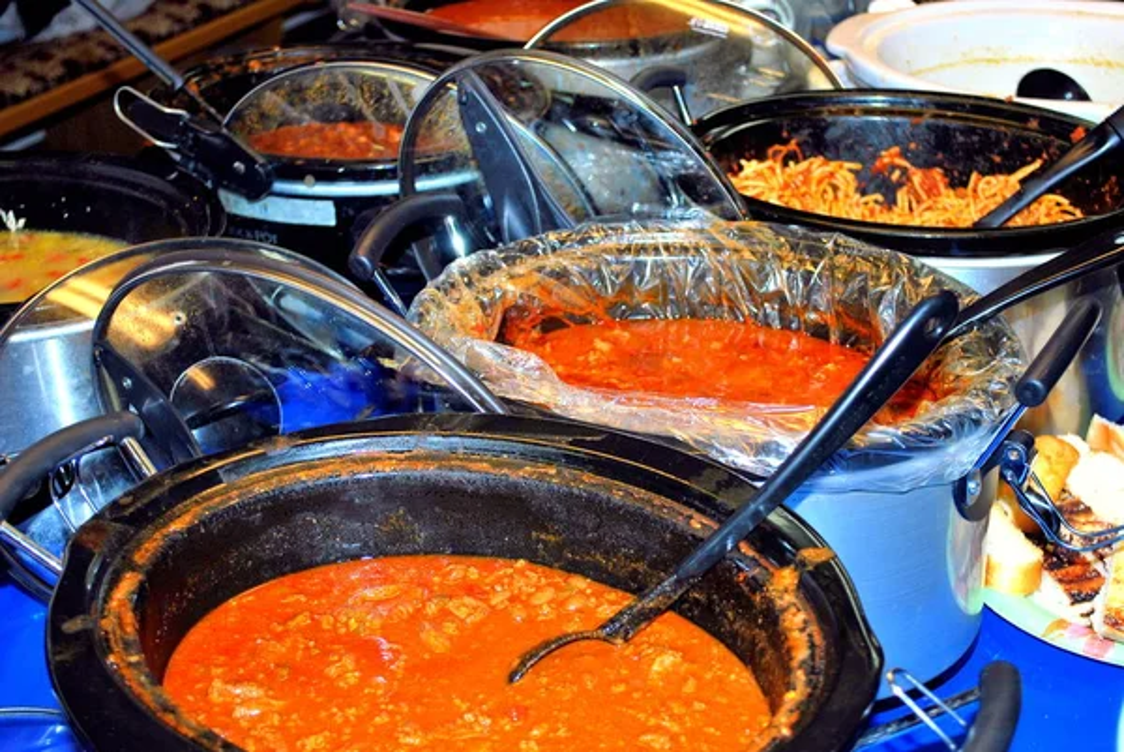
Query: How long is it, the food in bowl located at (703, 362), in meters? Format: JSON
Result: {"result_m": 0.27}
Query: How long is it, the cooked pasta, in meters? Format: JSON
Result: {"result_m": 0.25}
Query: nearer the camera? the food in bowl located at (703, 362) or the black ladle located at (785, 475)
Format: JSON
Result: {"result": "black ladle"}
